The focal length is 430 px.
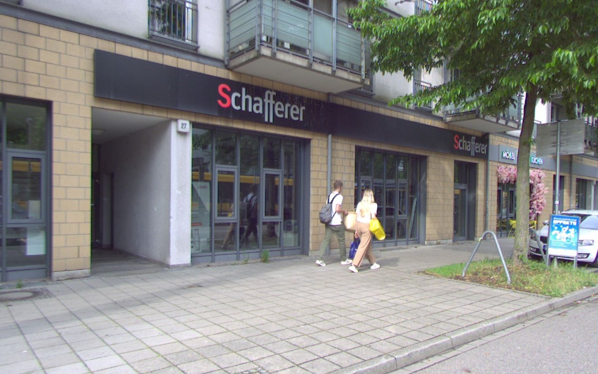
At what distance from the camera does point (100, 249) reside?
11.9 metres

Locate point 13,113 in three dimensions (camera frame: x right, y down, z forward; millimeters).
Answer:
(-5673, -1392, 8661)

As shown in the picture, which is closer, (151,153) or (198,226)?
(151,153)

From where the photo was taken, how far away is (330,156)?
11389mm

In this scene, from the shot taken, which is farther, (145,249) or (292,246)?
(292,246)

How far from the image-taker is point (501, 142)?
698 inches

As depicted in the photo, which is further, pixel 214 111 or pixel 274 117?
pixel 274 117

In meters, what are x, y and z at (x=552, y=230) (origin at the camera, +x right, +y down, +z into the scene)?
(5.67, 0.92, 9.40)

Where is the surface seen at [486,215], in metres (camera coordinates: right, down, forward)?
(7.52, 1.10, 16.94)

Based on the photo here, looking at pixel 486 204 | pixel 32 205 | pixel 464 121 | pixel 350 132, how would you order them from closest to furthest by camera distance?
pixel 32 205 < pixel 350 132 < pixel 464 121 < pixel 486 204

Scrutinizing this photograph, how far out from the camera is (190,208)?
10.6 meters

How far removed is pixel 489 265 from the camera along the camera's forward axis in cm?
922

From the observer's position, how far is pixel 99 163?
42.0ft

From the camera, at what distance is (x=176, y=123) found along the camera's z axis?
8.87 meters

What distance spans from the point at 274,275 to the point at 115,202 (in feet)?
19.2

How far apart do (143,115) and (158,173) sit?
125 centimetres

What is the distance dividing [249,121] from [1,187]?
489 centimetres

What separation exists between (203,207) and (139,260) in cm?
203

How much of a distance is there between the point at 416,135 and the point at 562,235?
544 centimetres

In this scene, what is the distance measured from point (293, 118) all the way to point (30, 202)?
5.82 meters

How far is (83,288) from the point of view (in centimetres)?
669

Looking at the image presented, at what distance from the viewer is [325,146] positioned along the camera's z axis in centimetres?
1140

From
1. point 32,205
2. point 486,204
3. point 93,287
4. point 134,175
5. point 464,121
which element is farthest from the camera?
point 486,204
